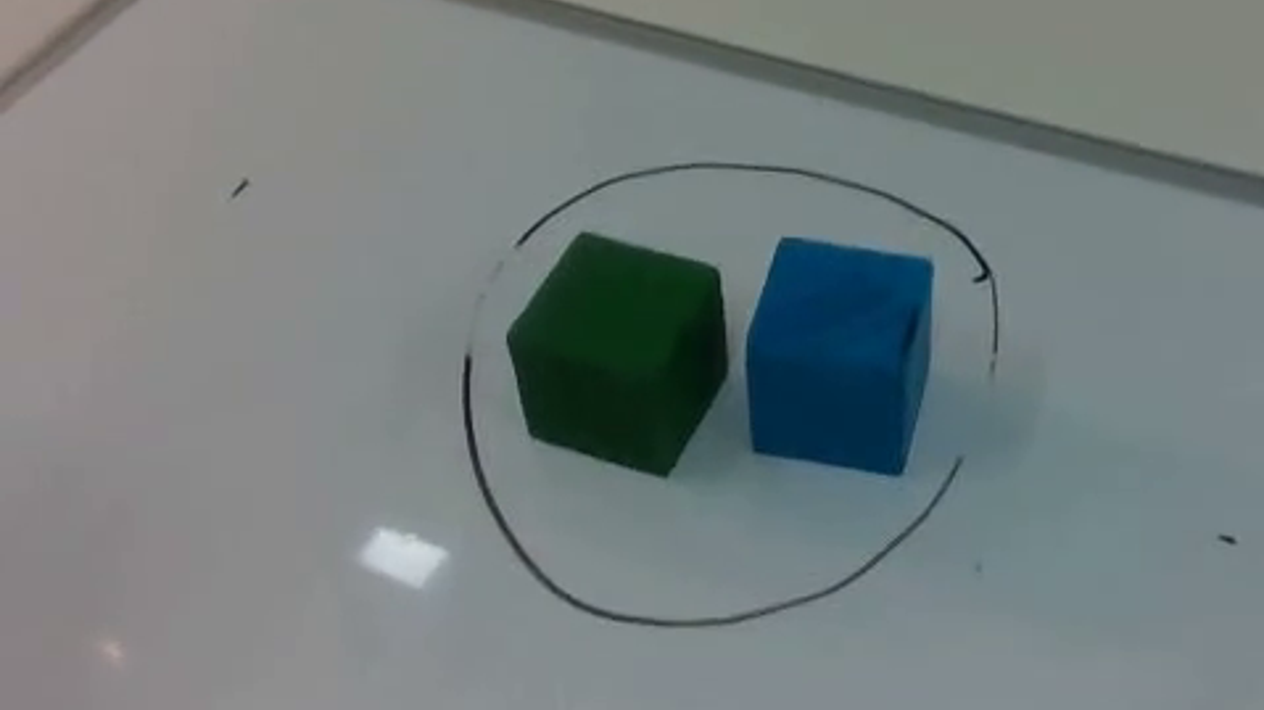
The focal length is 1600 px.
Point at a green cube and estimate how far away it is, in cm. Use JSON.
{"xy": [618, 341], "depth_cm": 47.0}
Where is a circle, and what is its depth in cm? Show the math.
Pixel: (734, 539)
Edges: (463, 394), (985, 394)
Span in pixels = 985 − 463 = 522 px
Physical span ≈ 17.0 cm
Depth = focal length × physical span ÷ span in pixels = 1600 × 17.0 ÷ 522 = 52.1 cm
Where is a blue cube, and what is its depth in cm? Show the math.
Pixel: (840, 328)
Edges: (820, 464), (854, 250)
Span in pixels = √((854 − 820)² + (464 − 250)²) = 217 px
Physical span ≈ 6.7 cm
Depth = focal length × physical span ÷ span in pixels = 1600 × 6.7 ÷ 217 = 49.4 cm
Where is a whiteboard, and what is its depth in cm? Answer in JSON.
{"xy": [1204, 531], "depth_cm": 48.5}
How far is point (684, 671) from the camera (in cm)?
45.3
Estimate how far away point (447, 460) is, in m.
0.506
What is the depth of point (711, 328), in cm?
49.7
